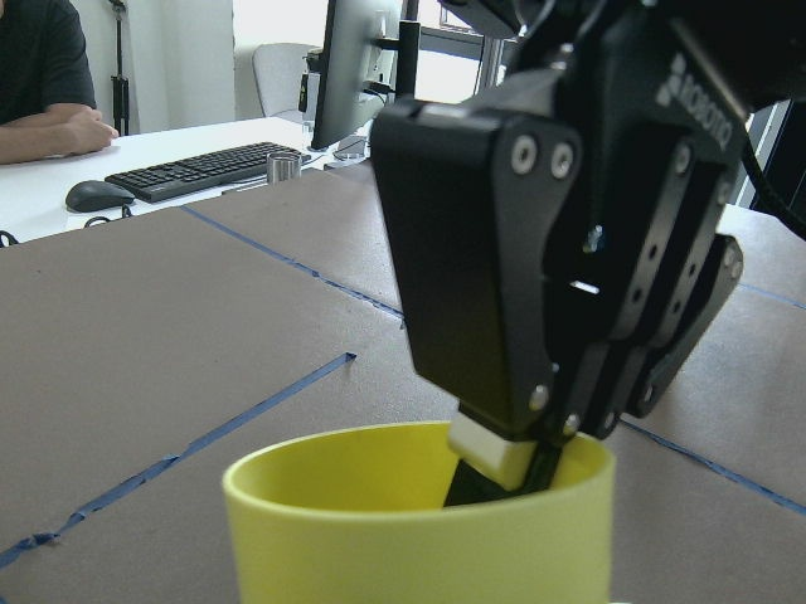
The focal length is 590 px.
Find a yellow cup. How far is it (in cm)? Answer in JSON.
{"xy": [340, 519], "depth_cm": 10.1}
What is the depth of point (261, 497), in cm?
13.7
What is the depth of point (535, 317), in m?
0.11
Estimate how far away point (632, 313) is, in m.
0.13
